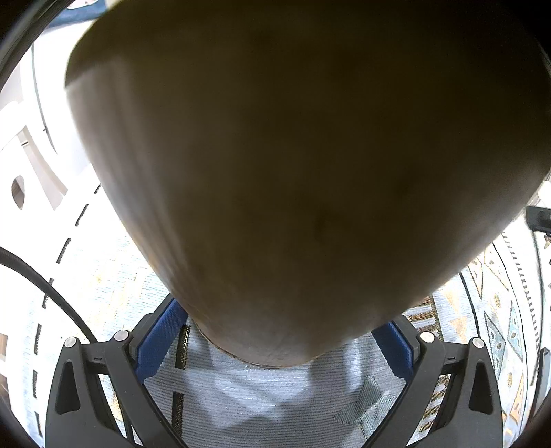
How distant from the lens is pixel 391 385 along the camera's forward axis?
90 mm

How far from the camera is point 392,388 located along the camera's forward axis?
0.088m

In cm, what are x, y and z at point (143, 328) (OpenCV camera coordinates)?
(-5.2, 4.0, 6.7)

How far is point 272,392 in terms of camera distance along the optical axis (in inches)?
3.52

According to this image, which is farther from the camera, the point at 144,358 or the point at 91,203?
the point at 91,203

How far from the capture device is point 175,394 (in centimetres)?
7.9

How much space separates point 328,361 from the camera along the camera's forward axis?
0.102m

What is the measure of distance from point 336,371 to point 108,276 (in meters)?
0.163

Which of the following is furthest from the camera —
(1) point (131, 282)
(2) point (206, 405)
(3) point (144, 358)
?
(1) point (131, 282)

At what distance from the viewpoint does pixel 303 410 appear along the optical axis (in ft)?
0.271

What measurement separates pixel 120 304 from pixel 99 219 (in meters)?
0.091

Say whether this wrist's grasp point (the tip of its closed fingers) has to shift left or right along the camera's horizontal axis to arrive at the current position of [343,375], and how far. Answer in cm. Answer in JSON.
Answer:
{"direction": "right", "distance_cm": 4.1}

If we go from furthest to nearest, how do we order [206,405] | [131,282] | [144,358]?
[131,282], [206,405], [144,358]

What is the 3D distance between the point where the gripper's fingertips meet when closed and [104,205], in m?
0.173

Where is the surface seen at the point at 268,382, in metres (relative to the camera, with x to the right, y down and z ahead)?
(-0.003, 0.082, 0.093)

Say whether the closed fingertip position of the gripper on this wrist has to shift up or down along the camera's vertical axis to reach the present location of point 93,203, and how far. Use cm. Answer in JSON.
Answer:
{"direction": "up", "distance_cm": 6.1}

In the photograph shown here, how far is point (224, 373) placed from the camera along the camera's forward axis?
0.293 feet

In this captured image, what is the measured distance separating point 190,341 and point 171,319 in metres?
0.022

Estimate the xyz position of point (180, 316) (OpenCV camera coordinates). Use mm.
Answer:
(-46, 43, 92)

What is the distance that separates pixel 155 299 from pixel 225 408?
0.257 ft

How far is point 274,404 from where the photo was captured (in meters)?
0.084

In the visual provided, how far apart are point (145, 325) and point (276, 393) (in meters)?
0.076

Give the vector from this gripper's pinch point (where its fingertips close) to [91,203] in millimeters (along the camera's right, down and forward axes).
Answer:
(-183, -61, 23)

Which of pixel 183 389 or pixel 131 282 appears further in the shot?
pixel 131 282

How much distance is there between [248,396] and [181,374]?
1.46 inches

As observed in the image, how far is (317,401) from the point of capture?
0.284 ft

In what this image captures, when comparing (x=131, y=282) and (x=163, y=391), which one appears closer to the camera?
(x=163, y=391)
